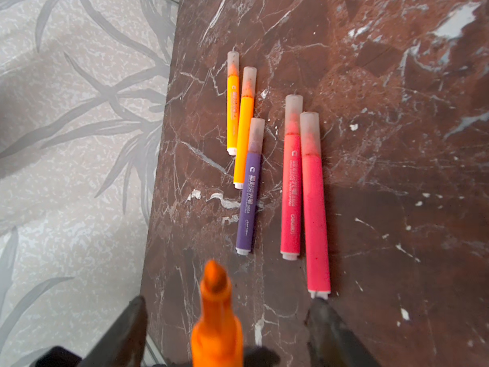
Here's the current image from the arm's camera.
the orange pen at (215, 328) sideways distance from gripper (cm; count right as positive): -0.2
